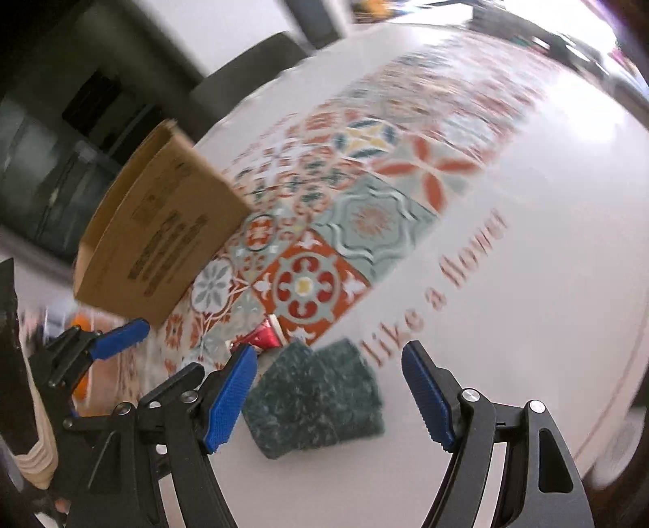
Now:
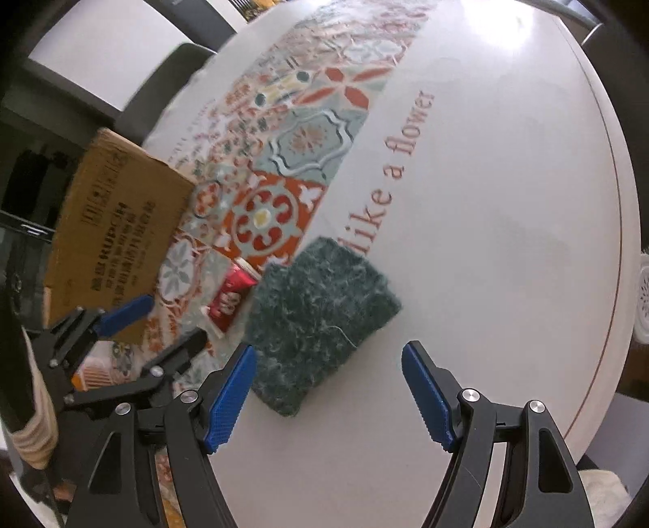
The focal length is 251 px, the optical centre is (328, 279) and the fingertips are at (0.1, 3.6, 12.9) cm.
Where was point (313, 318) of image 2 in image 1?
[316, 408]
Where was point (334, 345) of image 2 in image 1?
[324, 434]
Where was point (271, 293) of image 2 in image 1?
[290, 369]
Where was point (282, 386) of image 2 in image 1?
[273, 439]
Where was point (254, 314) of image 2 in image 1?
[270, 377]
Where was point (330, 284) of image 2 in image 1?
[339, 389]
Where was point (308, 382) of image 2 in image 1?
[294, 446]
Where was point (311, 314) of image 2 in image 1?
[316, 405]
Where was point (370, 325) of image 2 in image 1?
[355, 435]
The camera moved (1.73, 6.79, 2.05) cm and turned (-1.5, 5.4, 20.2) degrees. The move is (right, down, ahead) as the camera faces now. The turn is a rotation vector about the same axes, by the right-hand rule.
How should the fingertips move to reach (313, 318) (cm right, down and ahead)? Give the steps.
Same point in image 1: (316, 408)
Lens distortion: too large to triangulate
Depth ≈ 15.2 cm
Right of the camera = (x - centre x) × depth / focal length = (313 - 328) × 15.2 / 251 = -0.9 cm
Down from the camera = (y - centre y) × depth / focal length = (318 - 279) × 15.2 / 251 = 2.4 cm
Offset = (right, down, depth) - fingertips = (-0.9, 2.4, 15.2) - (0.1, 3.6, 12.9) = (-1.0, -1.2, 2.3) cm
Between the fingers? no
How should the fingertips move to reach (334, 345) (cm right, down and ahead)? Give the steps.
Same point in image 1: (324, 434)
Lens distortion: too large to triangulate
Depth ≈ 14.2 cm
Right of the camera = (x - centre x) × depth / focal length = (334 - 328) × 14.2 / 251 = 0.3 cm
Down from the camera = (y - centre y) × depth / focal length = (345 - 279) × 14.2 / 251 = 3.7 cm
Offset = (right, down, depth) - fingertips = (0.3, 3.7, 14.2) - (0.1, 3.6, 12.9) = (0.2, 0.1, 1.3) cm
Between the fingers? maybe
